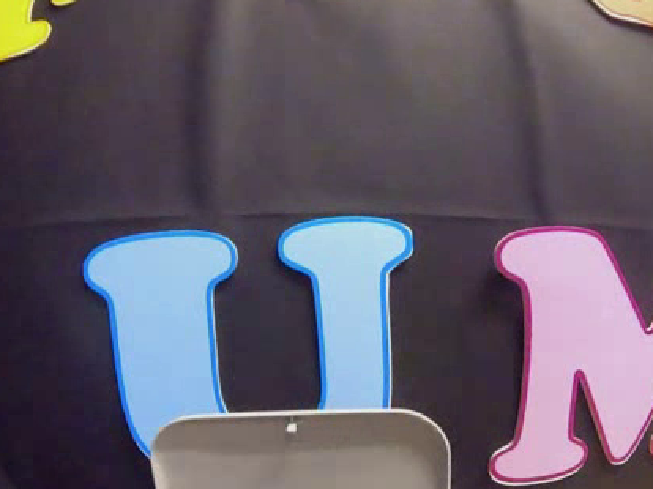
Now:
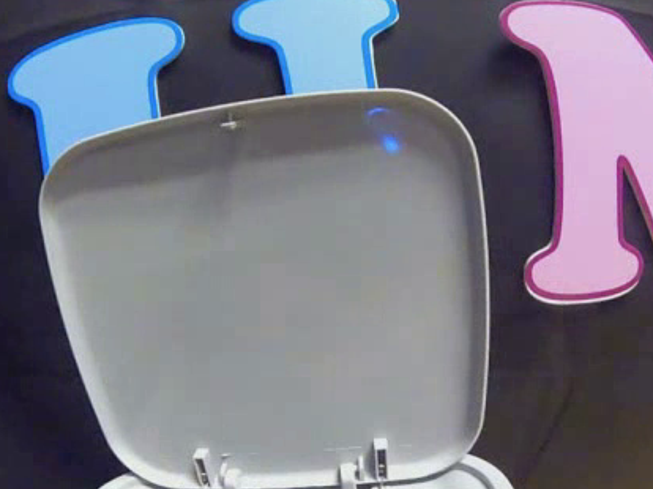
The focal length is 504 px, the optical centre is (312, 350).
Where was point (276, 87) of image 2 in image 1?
[310, 317]
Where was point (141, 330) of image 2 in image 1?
out of view
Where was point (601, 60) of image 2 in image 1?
[574, 285]
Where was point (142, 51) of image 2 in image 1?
[202, 265]
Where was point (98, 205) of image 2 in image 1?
[188, 460]
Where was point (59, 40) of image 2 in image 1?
[130, 236]
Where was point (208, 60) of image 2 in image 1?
[256, 281]
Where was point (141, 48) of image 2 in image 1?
[201, 261]
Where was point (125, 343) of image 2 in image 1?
out of view
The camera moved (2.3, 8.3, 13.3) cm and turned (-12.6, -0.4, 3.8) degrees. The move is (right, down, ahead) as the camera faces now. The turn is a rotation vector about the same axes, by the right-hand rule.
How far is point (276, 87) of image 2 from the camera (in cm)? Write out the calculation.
In image 1: (310, 317)
Lens distortion: too large to triangulate
Depth by eye ≈ 35.3 cm
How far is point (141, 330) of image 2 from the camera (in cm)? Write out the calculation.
In image 1: out of view, so can't triangulate
Depth by eye ≈ 22.1 cm
